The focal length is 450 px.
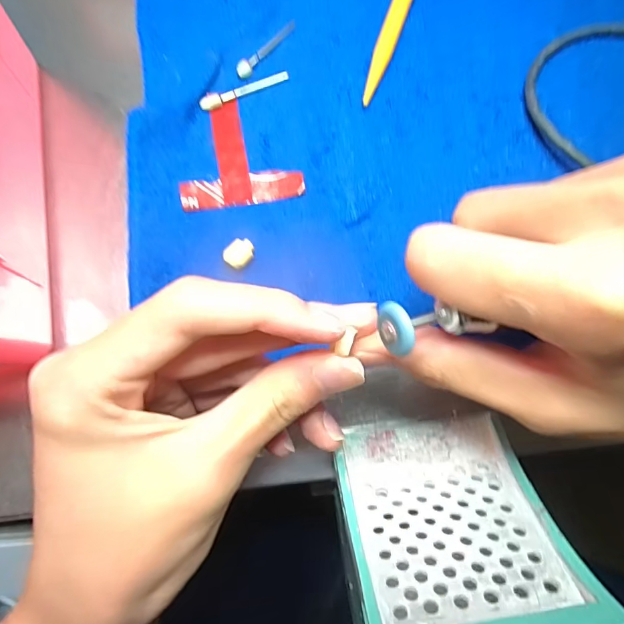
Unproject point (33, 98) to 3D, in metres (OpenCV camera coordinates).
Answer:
(-0.133, -0.102, 0.215)

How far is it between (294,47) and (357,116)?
0.166ft

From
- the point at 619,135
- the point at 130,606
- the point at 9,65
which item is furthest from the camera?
the point at 619,135

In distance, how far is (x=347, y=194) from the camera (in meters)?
0.219

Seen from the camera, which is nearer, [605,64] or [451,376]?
[451,376]

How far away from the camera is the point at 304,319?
0.128 m

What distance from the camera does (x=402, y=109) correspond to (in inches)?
8.96

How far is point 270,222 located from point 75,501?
139 mm

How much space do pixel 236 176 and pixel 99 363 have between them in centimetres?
12.3

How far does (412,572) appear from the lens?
0.154m

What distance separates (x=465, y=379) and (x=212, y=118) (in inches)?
6.84

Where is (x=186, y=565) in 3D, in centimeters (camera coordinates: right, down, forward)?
(-4.0, 8.0, 14.2)

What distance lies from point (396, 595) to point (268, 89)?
0.227m

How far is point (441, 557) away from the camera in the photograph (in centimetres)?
15.8

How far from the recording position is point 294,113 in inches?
8.93

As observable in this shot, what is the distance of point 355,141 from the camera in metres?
0.224

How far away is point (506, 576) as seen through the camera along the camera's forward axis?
15.0 centimetres

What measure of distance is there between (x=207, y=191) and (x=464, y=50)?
15.3 centimetres

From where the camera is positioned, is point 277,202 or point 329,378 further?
point 277,202

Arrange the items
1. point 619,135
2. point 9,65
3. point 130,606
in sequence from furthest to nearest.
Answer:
point 619,135, point 9,65, point 130,606

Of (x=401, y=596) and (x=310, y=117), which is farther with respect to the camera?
(x=310, y=117)

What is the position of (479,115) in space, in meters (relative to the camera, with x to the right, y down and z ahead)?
(0.085, -0.099, 0.228)

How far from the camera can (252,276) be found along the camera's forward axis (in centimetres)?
21.1
